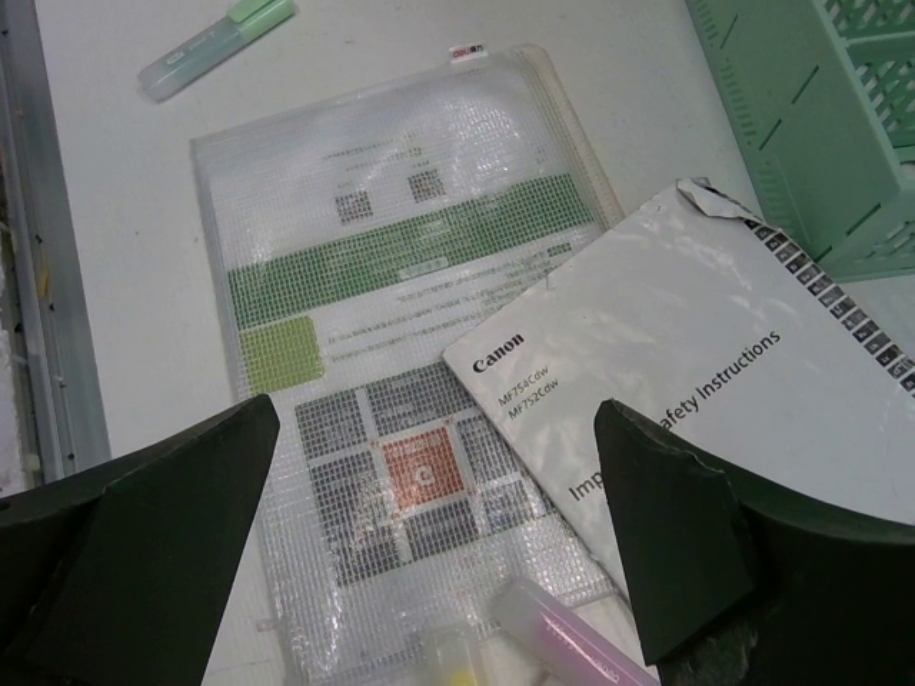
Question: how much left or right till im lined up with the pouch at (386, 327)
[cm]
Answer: Left: 3.3 cm.

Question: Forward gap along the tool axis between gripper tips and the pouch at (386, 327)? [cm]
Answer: 12.0 cm.

